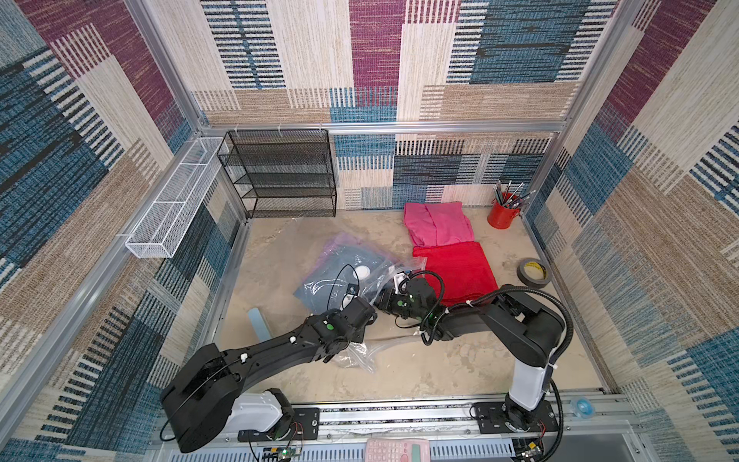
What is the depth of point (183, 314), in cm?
86.7
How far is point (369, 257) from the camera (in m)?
0.973
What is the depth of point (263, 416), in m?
0.587
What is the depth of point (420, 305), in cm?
74.5
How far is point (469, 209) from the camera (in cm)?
125.2
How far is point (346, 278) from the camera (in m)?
0.924
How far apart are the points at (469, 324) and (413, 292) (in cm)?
15.7
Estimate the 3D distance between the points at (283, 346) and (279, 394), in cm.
22.7
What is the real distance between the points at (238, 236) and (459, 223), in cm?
89.6
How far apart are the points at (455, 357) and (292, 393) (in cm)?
47.1
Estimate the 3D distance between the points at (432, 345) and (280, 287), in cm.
53.9
